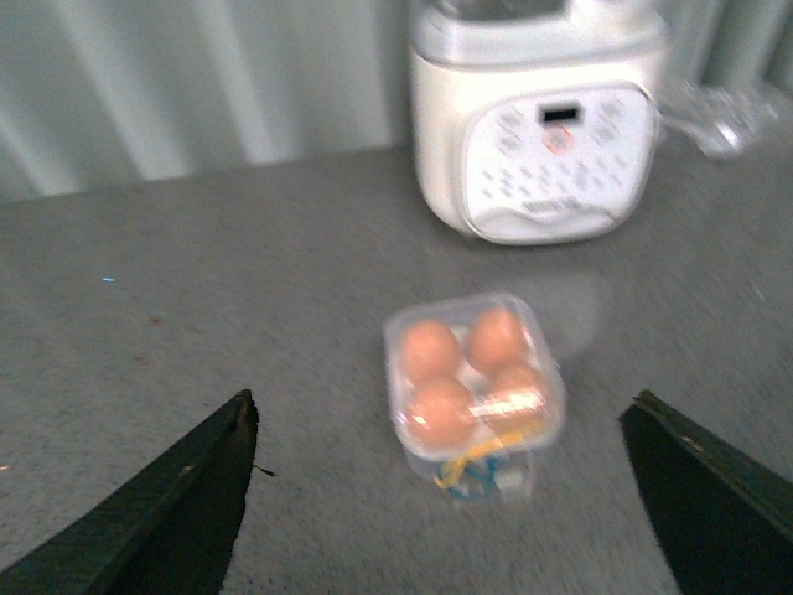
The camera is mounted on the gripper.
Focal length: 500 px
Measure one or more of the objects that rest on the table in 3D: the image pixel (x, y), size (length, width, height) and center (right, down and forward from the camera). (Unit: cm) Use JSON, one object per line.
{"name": "clear plastic egg carton", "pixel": [476, 387], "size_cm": [10.8, 10.2, 6.3], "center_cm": [4.8, 6.1, 32.0]}

